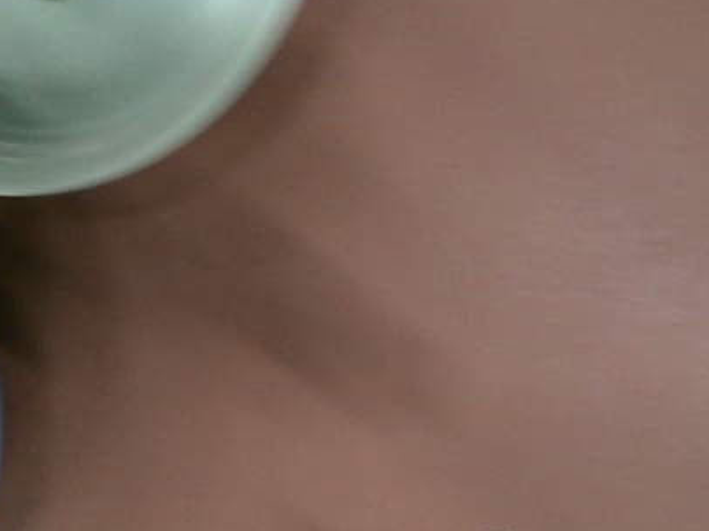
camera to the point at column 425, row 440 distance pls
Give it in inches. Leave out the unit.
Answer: 9.2
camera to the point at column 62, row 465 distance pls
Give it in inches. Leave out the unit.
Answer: 9.6
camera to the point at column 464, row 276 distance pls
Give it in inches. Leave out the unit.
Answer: 8.8
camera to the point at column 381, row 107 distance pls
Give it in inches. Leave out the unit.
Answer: 8.6
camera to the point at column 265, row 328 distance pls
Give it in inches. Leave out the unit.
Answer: 9.1
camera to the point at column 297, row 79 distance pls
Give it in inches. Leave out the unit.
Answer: 8.6
